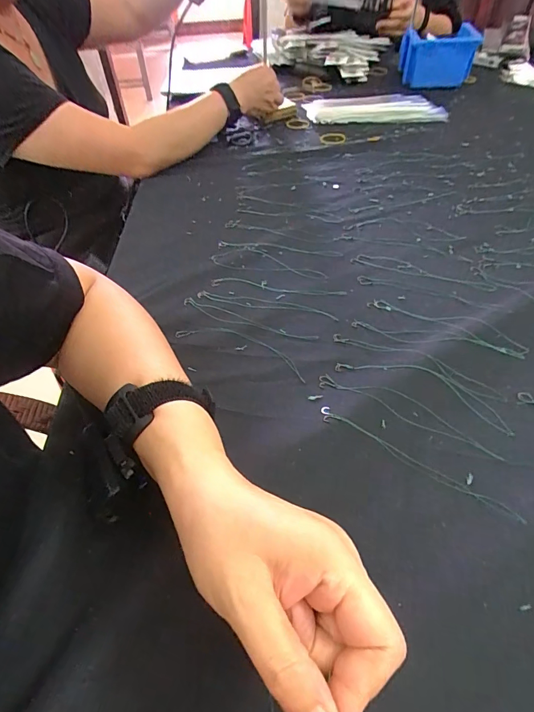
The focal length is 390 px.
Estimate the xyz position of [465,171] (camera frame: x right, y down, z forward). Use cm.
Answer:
(28.7, -26.5, 59.4)

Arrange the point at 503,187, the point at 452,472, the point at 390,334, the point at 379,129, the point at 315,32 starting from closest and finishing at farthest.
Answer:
the point at 452,472 → the point at 390,334 → the point at 503,187 → the point at 379,129 → the point at 315,32

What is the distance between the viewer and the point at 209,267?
1.524ft

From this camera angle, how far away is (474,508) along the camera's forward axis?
0.26 m

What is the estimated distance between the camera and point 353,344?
37.3 centimetres

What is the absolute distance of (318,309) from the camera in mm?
407

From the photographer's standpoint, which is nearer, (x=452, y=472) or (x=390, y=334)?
(x=452, y=472)

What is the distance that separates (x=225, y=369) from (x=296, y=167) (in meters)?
0.42

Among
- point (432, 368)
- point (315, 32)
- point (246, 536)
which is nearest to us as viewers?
point (246, 536)

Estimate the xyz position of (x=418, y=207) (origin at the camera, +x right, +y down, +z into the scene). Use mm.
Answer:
(201, -196, 539)

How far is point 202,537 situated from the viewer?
171mm

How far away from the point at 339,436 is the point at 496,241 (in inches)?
13.48

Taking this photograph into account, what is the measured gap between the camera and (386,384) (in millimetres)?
326

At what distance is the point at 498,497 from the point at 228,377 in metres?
0.23

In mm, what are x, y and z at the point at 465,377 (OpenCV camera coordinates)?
(170, 19, 339)

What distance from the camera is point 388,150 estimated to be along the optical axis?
66.9 cm

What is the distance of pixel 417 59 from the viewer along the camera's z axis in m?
0.80

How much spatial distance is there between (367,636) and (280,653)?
35mm

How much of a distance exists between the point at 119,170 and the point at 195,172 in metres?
0.12

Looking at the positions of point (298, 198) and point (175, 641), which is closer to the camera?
point (175, 641)

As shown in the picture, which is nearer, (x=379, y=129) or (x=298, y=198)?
(x=298, y=198)

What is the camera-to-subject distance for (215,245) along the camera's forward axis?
499 millimetres

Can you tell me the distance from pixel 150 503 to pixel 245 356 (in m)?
0.16
